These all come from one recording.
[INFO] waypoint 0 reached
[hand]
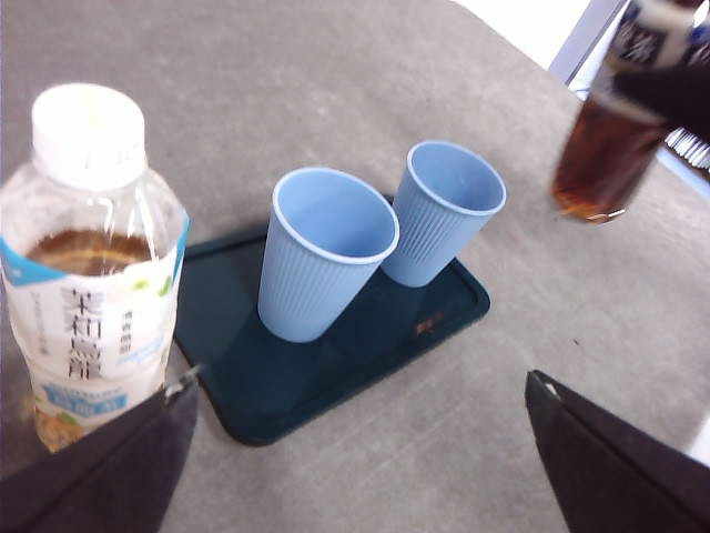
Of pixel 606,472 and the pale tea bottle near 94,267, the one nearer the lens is pixel 606,472.
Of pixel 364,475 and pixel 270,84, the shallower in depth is pixel 364,475.
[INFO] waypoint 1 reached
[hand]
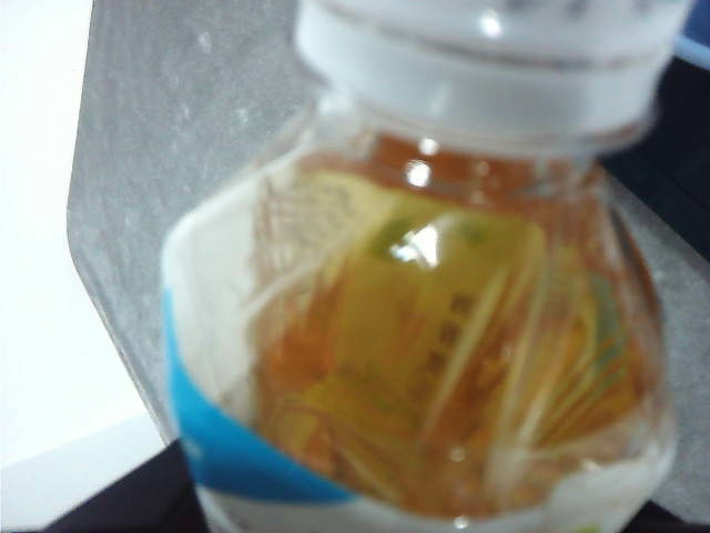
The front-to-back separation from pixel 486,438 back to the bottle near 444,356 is 9.6 centimeters.
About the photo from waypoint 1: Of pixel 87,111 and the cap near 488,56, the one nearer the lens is the cap near 488,56.
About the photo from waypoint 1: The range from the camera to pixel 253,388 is 12.0 centimeters.
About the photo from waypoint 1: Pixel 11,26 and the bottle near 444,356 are 53.4 centimeters apart.
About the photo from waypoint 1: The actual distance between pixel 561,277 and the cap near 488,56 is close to 10.4 centimeters.
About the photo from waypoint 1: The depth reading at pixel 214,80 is 39.1 centimeters.
